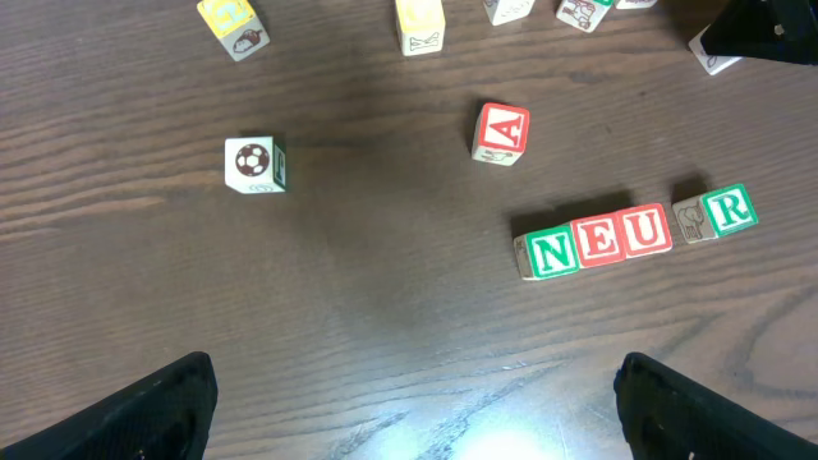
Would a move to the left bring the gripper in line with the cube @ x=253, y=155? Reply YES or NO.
YES
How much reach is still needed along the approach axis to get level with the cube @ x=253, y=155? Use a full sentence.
The fingertips would draw even with the cube @ x=253, y=155 after a forward move of 7.1 inches.
